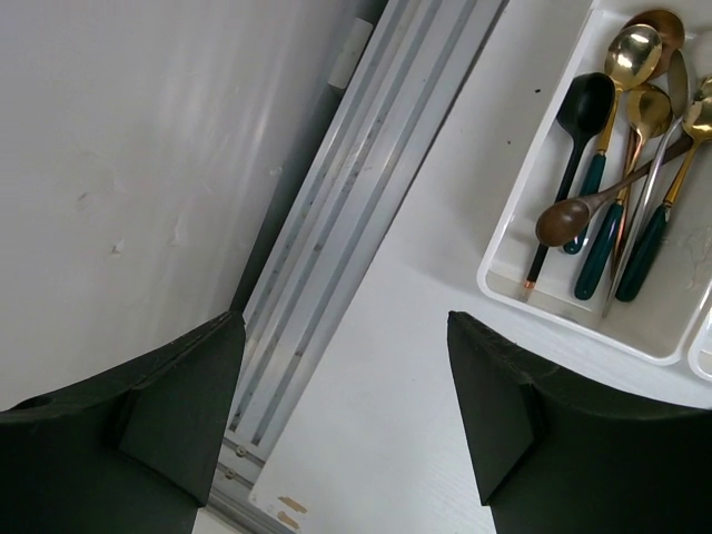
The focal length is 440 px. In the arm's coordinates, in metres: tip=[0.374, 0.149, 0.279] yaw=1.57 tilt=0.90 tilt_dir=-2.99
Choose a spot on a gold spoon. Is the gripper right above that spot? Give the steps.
Gold spoon: at (636, 49)
Spot straight below the gripper: (406, 289)
Gap right in the image: about 0.183 m
Gap up in the image: about 0.186 m
Image right, in the arm's axes = (cos(yaw), sin(yaw)) = (cos(1.57), sin(1.57)) = (0.001, 1.000)
Image up, in the arm's axes = (-sin(yaw), cos(yaw)) = (-1.000, 0.001)
Move = gap right * image right + gap up * image up = 0.183 * (0.001, 1.000) + 0.186 * (-1.000, 0.001) = (-0.186, 0.183) m
Target = tip + move = (0.374, 0.149) + (-0.186, 0.183) = (0.188, 0.332) m
Length of the move = sqrt((-0.186)^2 + 0.183^2) = 0.261 m
Lined up (within 0.02 m)? 0.261 >= 0.02, so no
